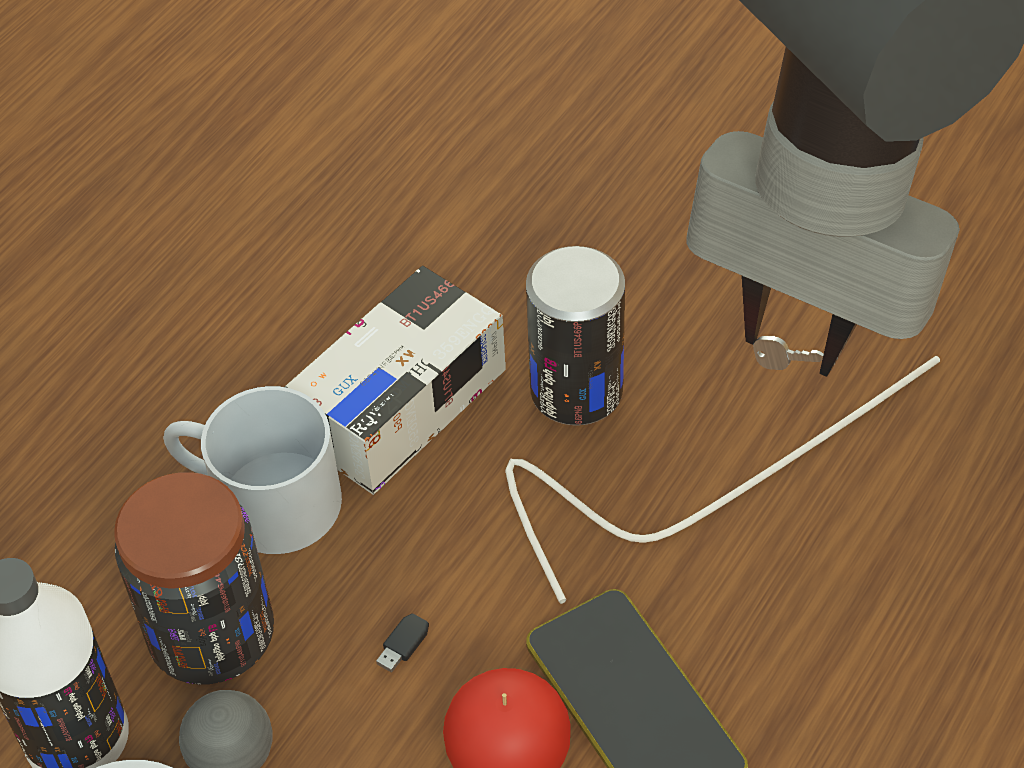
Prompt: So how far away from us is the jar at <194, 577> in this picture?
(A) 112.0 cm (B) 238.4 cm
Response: (A) 112.0 cm

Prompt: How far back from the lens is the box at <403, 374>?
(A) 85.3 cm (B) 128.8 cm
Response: (B) 128.8 cm

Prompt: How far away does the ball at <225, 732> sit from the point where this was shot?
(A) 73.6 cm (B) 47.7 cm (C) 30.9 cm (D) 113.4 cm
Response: (D) 113.4 cm

